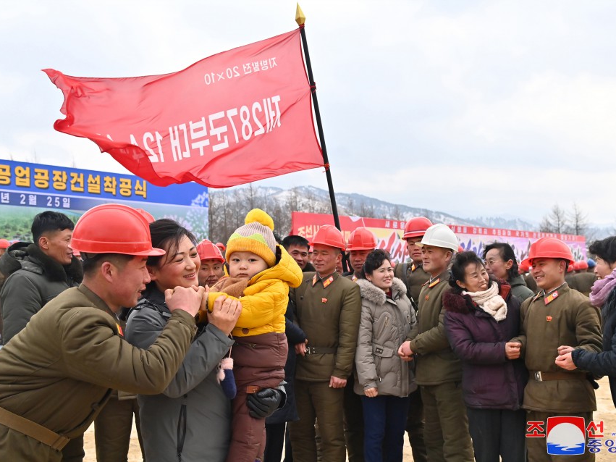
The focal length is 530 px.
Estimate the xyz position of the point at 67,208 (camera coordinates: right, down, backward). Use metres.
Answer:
(-5.05, -0.46, -11.08)

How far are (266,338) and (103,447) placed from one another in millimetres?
2211

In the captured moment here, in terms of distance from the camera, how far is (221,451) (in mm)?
2449

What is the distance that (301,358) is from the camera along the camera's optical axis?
4.72 m

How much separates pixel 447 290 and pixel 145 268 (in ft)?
9.41

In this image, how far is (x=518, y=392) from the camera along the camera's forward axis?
4.02 m

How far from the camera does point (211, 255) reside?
5.53 meters

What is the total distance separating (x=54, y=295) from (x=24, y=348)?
1872 millimetres

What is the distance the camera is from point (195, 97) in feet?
17.4

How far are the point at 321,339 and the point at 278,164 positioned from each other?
1723mm

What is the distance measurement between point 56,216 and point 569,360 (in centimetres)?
374

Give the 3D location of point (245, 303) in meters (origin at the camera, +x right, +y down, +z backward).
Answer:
(-0.30, 0.35, -2.57)

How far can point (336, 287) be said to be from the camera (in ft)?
15.6

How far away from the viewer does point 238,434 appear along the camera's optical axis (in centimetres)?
247

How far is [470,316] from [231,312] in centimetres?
244

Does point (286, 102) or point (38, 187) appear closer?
point (286, 102)

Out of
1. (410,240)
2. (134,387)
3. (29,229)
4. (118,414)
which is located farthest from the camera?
(29,229)

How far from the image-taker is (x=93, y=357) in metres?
1.84

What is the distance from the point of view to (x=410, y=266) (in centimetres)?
632

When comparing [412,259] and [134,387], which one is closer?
[134,387]

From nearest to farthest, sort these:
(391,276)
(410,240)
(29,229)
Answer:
(391,276), (410,240), (29,229)

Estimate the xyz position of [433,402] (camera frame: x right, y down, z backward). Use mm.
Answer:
(1091, 1490, -4591)

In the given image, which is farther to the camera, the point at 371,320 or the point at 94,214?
the point at 371,320
